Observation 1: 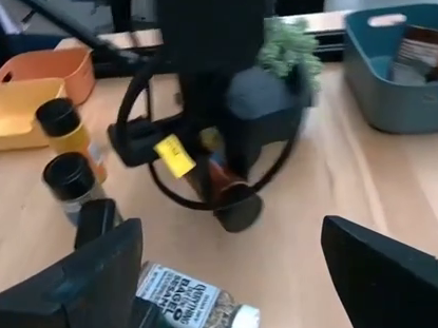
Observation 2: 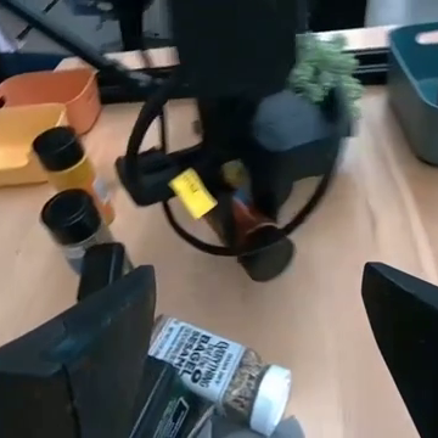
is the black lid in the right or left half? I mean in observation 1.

Left

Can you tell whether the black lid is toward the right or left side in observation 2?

Left

